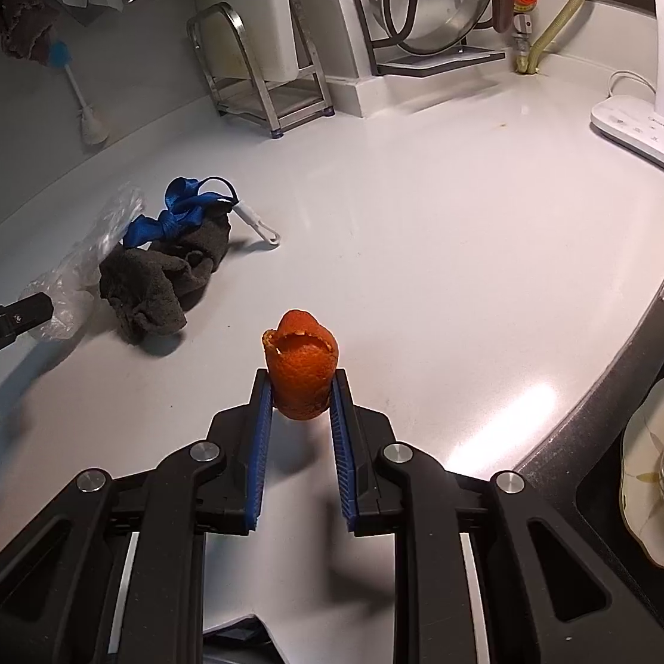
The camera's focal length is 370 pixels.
Which direction of camera yaw, left or right, would take the dark grey terry cloth at (160,286) farther from the middle of the image?
Answer: Right.
Pushing it toward the image centre, which direction does the dark grey terry cloth at (160,286) go: left or right?
Answer: Right.
